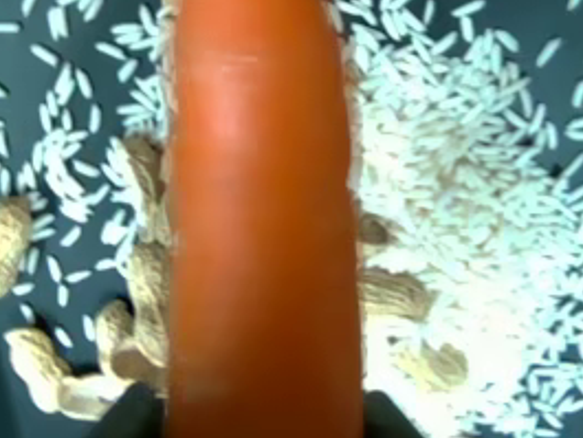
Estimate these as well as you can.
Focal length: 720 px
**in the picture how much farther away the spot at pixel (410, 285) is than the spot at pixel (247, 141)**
It's 0.079 m farther away.

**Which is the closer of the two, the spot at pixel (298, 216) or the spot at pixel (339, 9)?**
The spot at pixel (298, 216) is nearer the lens.

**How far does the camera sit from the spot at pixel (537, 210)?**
The spot at pixel (537, 210) sits about 0.159 m away.

